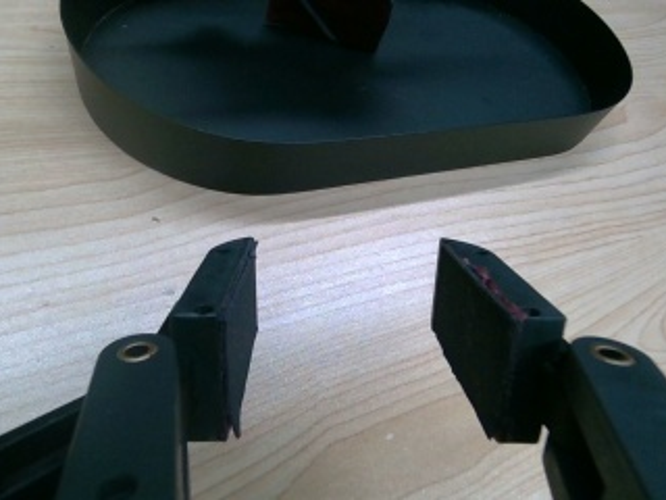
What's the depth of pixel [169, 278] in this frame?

About 6 in from the camera.

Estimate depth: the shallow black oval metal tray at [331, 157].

That's 7 in.

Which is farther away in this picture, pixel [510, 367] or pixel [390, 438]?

It would be pixel [390, 438].

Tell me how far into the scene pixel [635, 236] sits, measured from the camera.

Close to 9 in.

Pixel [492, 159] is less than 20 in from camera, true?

yes

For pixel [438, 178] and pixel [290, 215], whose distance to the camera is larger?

Pixel [438, 178] sits farther back.

